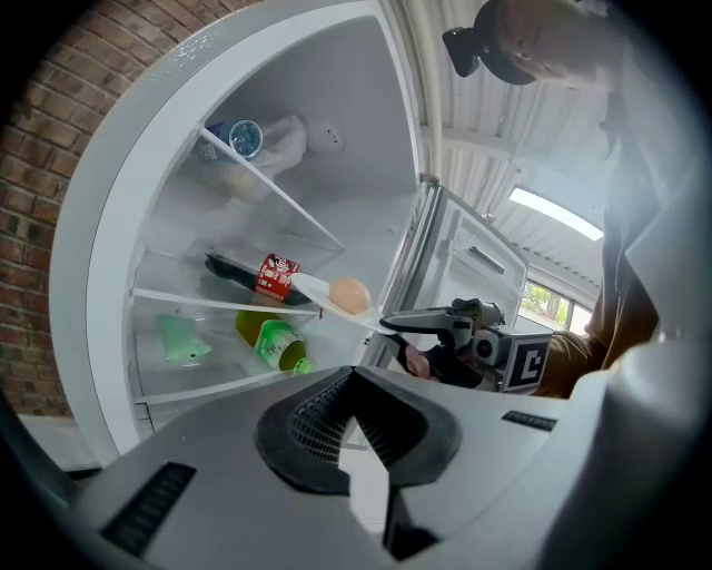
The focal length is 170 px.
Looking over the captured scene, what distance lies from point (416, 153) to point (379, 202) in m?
0.178

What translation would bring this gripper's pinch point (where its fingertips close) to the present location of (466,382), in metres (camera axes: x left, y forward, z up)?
(-0.105, 0.024, -0.044)

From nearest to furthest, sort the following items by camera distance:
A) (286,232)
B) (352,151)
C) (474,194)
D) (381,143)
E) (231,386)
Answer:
(231,386), (381,143), (352,151), (286,232), (474,194)

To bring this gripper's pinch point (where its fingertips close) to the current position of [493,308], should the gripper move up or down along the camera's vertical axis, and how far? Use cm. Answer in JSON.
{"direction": "up", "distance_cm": 2.5}

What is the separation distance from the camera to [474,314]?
17.0cm

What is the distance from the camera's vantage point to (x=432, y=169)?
140.7cm

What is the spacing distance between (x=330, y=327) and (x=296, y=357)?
0.121 metres

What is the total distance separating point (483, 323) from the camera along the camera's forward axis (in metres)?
0.154

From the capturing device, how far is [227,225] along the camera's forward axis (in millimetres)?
404

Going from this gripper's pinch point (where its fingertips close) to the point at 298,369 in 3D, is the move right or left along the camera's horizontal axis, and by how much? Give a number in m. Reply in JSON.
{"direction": "left", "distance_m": 0.138}

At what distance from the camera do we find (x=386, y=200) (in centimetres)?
45.8

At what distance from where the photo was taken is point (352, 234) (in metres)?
0.475

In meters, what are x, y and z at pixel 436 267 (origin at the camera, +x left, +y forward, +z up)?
(-0.206, 0.390, 0.041)

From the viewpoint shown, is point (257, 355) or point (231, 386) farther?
point (257, 355)

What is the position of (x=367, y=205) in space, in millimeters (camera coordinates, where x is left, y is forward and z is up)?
(-43, 476, 238)

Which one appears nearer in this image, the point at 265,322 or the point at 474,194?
the point at 265,322

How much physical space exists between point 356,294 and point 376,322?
0.137ft

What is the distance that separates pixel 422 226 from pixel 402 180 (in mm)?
133

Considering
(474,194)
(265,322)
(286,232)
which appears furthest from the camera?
(474,194)

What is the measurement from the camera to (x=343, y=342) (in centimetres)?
42.9

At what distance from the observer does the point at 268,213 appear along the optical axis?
1.658 feet

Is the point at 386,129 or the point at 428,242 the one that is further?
the point at 428,242

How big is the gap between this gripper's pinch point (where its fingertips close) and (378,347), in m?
0.303

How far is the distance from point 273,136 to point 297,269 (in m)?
0.299

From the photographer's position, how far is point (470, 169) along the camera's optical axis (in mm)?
1489

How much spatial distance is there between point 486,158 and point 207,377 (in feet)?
8.507

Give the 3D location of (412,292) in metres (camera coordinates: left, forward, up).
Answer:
(-0.141, 0.390, -0.019)
